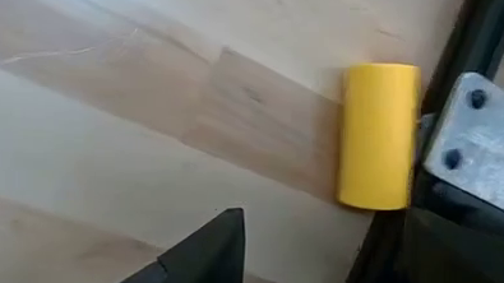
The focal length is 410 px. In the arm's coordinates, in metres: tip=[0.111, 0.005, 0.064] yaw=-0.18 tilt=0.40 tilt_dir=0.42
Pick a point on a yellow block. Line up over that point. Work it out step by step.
Yellow block: pixel (382, 134)
Going straight down, the gripper lands at: (249, 176)
Error right in the picture ≈ 0.051 m
Error up in the picture ≈ 0.020 m
Picture right, in the arm's axes = (cos(yaw), sin(yaw)) = (cos(-0.18), sin(-0.18)) = (0.984, -0.179)
Picture up, in the arm's axes = (-sin(yaw), cos(yaw)) = (0.179, 0.984)
Move = error right × picture right + error up × picture up = 0.051 × (0.984, -0.179) + 0.020 × (0.179, 0.984) = (0.054, 0.011) m
New position = tip + move = (0.111, 0.005) + (0.054, 0.011) = (0.165, 0.016) m
Distance to move = √(0.054² + 0.011²) = 0.055 m
Lined up already (within 0.02 m)? 0.055 ≥ 0.02, so no
